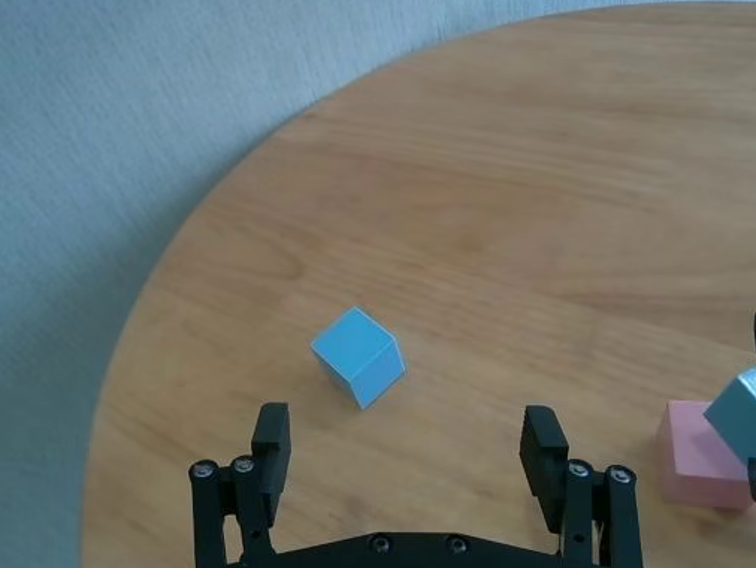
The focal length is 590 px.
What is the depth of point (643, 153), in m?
0.36
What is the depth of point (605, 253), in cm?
31.7
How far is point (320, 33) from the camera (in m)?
0.44
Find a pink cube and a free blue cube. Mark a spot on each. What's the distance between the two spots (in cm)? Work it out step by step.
Pink cube: pixel (701, 456), depth ≈ 21.2 cm
Free blue cube: pixel (357, 355), depth ≈ 27.3 cm
Difference across the image ≈ 13.0 cm
Depth difference = 27.3 − 21.2 = 6.1 cm
Distance = √(difference across the image² + depth difference²) = √(13.0² + 6.1²) = 14.4 cm
